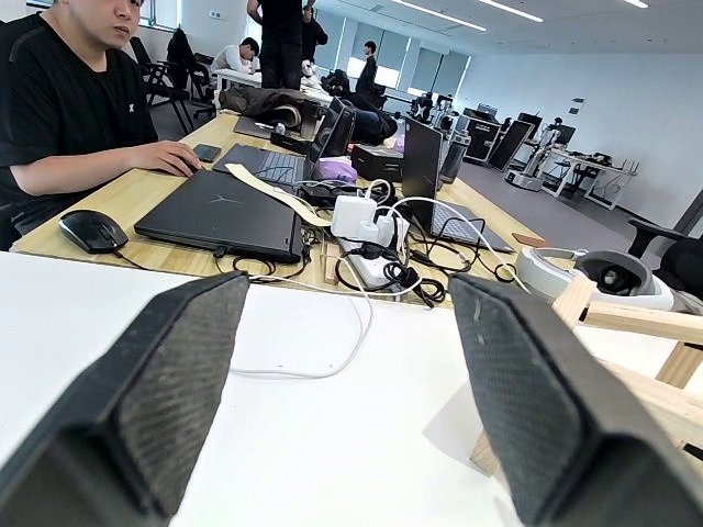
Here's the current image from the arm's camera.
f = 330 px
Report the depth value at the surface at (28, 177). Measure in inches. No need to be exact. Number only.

28

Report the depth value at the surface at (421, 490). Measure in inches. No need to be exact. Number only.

12

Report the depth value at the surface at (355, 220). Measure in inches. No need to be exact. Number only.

25

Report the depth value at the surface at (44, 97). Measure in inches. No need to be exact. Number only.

28

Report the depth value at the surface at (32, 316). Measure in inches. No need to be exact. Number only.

14

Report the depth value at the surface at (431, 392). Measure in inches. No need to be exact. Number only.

16

